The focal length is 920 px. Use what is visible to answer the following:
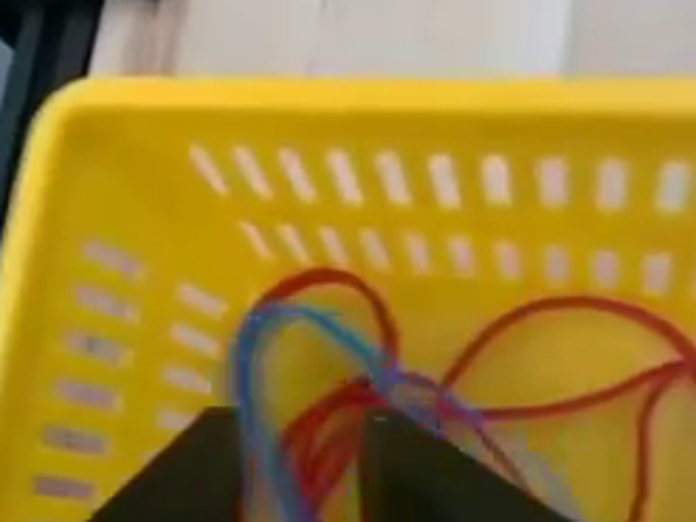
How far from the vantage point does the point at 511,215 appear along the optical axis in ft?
0.44

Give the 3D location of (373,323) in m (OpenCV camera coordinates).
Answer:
(0.004, 0.011, 0.160)

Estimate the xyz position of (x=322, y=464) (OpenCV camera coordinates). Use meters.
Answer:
(-0.005, 0.034, 0.155)

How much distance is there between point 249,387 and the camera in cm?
16.0

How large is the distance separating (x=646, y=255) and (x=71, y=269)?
8.2 centimetres

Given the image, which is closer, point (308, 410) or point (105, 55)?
point (308, 410)

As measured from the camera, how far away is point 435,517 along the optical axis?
79 mm

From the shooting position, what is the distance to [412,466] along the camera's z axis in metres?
0.09

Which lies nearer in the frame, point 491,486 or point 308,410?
point 491,486

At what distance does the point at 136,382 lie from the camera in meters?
0.14

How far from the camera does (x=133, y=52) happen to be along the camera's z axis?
195 millimetres

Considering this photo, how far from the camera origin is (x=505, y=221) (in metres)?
0.14

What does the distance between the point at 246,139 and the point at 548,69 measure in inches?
2.69

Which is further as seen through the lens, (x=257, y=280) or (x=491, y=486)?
(x=257, y=280)

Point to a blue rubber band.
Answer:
(274, 410)

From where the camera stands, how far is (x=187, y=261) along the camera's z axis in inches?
5.96

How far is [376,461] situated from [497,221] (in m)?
0.05

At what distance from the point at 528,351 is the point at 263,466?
0.05 metres
